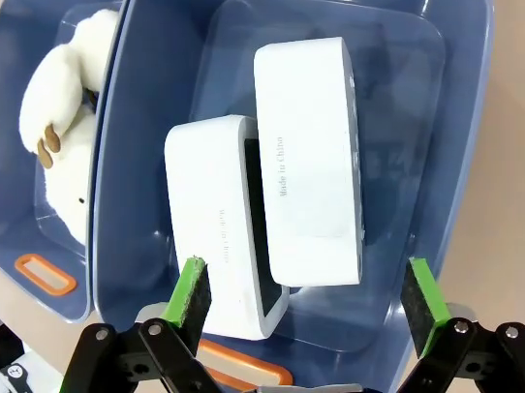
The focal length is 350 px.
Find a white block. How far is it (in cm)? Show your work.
Position in the image: (307, 114)
Opposite edges: (301, 41), (319, 284)
Apparent size = √((319 − 301)² + (284 − 41)²) = 244 px
Real size ≈ 12.9 cm
Distance = focal length × real size / apparent size = 350 × 12.9 / 244 = 18.5 cm
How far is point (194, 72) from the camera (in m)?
0.262
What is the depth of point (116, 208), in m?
0.213
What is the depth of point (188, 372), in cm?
7.4
